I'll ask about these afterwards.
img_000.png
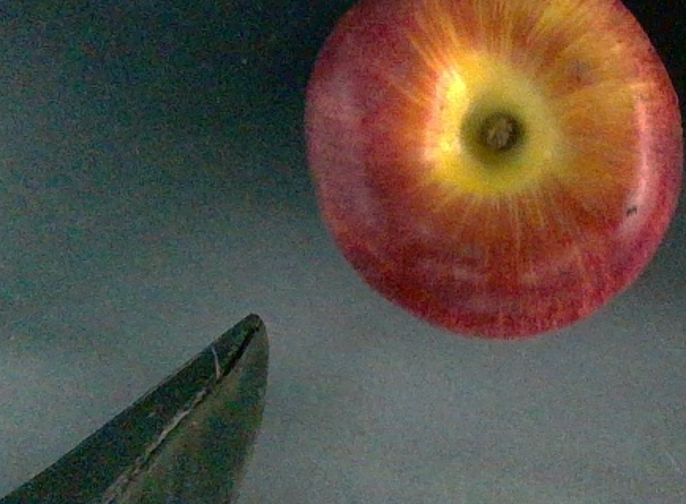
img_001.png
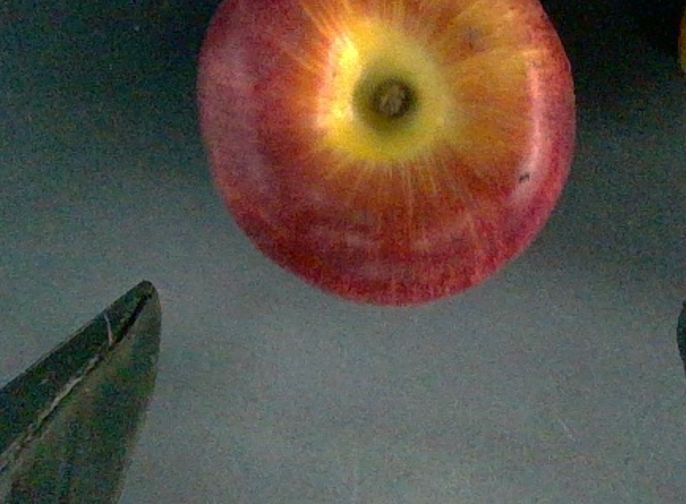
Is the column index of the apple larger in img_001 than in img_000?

No.

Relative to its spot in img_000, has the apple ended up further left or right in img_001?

Left.

